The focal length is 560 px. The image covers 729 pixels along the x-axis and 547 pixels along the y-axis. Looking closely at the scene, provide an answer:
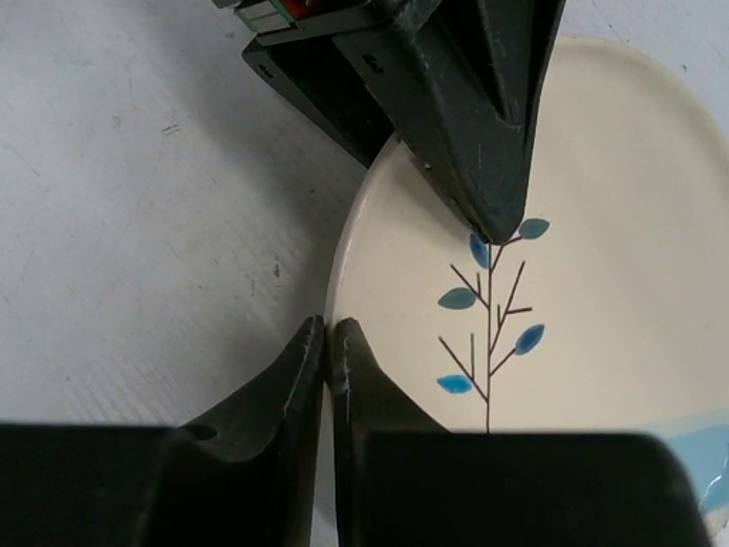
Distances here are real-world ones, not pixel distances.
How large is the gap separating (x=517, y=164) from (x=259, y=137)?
107 millimetres

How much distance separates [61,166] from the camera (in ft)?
0.649

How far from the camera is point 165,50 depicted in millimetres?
210

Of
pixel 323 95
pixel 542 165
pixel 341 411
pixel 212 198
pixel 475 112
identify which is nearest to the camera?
pixel 341 411

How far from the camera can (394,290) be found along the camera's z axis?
6.54 inches

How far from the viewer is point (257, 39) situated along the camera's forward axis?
0.146m

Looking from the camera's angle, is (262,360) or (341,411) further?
(262,360)

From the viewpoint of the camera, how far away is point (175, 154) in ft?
0.678

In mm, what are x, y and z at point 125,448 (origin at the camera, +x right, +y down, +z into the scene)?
(-14, 10, 32)

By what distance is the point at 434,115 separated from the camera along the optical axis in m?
0.122

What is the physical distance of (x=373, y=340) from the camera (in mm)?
162

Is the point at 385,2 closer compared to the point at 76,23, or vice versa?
the point at 385,2

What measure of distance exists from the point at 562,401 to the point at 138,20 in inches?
8.38

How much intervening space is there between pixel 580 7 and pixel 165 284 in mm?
217

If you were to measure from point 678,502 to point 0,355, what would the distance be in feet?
0.696

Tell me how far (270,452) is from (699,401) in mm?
215

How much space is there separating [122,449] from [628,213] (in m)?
0.208

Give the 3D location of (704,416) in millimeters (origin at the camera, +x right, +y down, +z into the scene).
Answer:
(135, 57, 222)

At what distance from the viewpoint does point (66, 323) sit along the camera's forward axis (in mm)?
193

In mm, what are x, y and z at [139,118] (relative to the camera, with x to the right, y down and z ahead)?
(-84, -58, 205)

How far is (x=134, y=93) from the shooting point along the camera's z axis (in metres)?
0.206

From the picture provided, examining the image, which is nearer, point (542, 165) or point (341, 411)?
point (341, 411)

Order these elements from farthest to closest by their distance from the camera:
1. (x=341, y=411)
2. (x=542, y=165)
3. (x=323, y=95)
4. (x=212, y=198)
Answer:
(x=212, y=198) → (x=542, y=165) → (x=323, y=95) → (x=341, y=411)
